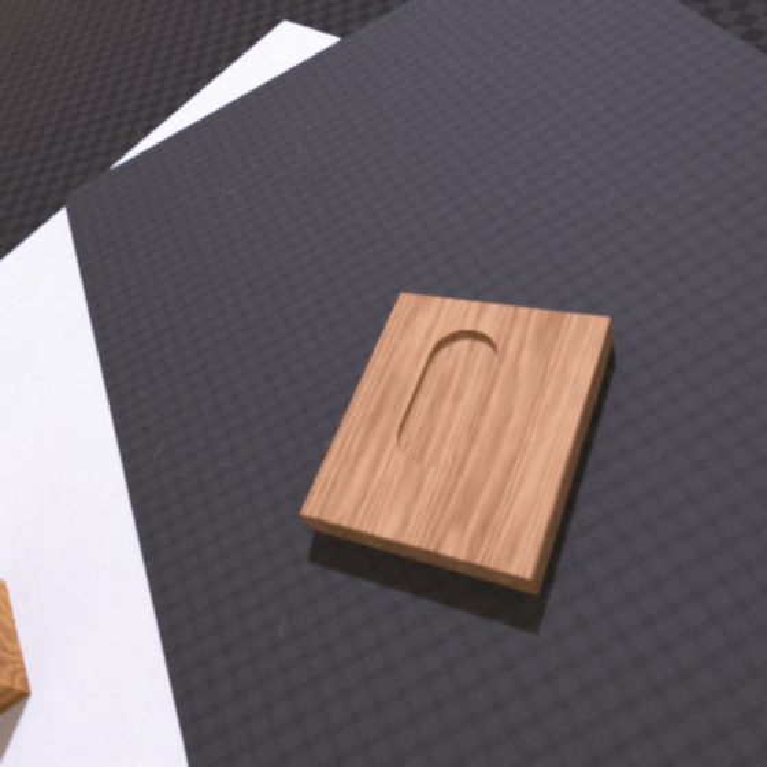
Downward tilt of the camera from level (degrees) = 52
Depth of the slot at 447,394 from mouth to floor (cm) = 0.3
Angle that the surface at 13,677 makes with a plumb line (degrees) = 0
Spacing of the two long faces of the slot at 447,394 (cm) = 2.9
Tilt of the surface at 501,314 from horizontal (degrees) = 0
